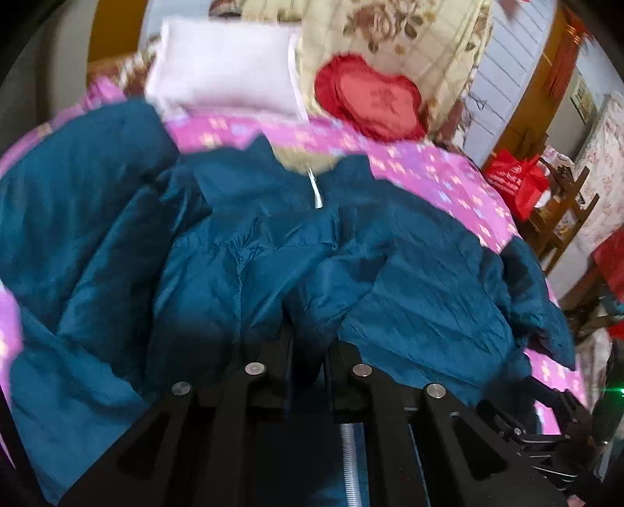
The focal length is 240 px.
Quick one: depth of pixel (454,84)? It's about 57.9 cm away.
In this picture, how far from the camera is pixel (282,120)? 49.8 cm or so.
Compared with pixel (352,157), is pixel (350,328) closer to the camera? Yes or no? yes
